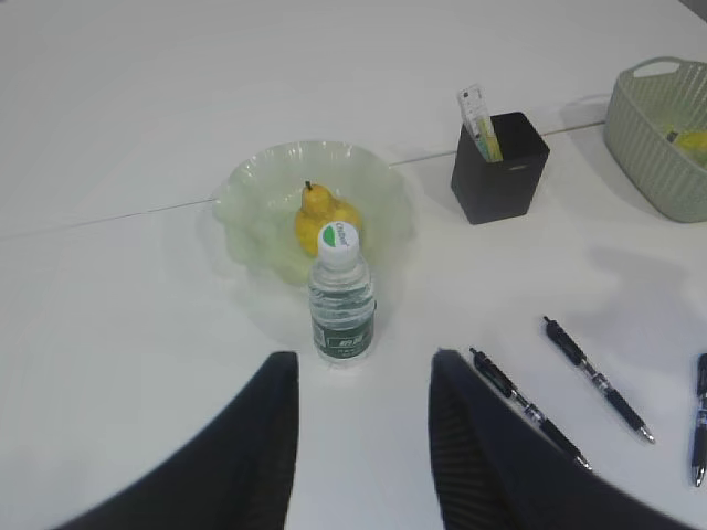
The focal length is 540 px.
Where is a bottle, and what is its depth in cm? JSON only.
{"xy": [343, 303], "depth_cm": 44.5}
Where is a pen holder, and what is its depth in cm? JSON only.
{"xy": [492, 190], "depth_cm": 60.6}
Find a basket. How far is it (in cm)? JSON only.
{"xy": [652, 105], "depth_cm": 73.5}
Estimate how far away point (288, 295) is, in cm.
59.1
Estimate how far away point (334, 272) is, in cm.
42.3
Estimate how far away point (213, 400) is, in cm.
51.6
